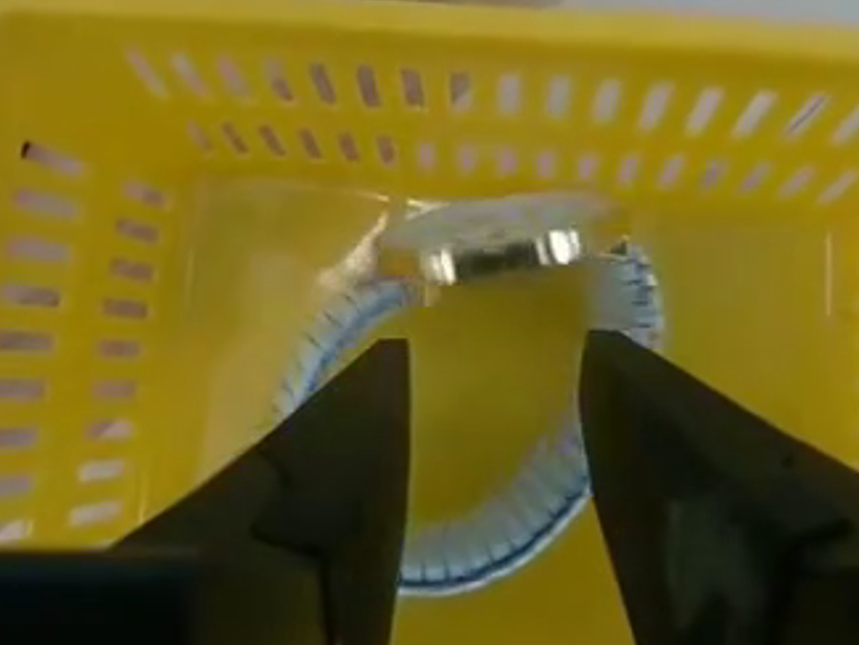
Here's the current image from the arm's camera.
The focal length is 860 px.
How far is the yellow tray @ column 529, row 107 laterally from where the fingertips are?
Right: 0.5 cm
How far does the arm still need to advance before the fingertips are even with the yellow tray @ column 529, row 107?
Approx. 2.6 cm
